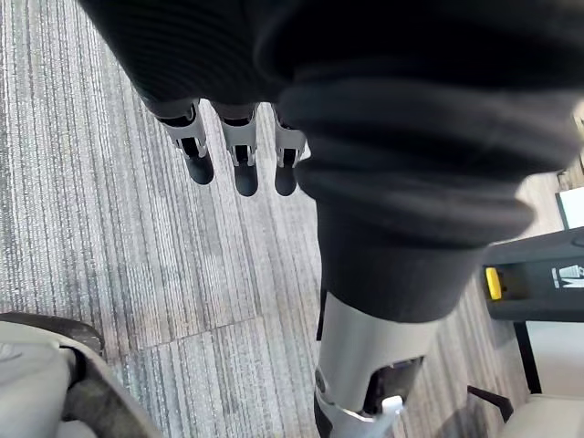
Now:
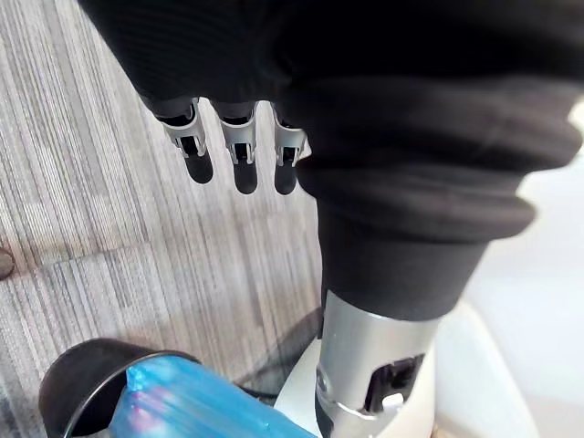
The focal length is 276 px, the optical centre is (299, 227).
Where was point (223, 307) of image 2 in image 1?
hidden
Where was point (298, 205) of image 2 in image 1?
hidden
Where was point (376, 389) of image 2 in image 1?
on the gripper
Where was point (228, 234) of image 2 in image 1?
hidden
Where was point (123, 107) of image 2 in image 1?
hidden
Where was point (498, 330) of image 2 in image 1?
out of view
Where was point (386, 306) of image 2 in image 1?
on the gripper
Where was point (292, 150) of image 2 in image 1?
on the gripper
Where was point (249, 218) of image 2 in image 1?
hidden
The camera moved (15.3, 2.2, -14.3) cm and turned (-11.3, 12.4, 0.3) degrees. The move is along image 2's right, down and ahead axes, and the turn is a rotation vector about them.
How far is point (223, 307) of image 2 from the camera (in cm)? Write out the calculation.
Same point in image 1: hidden, so can't triangulate
Depth ~ 68.2 cm
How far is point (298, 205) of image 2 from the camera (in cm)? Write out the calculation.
Same point in image 1: hidden, so can't triangulate
Depth ~ 92.9 cm
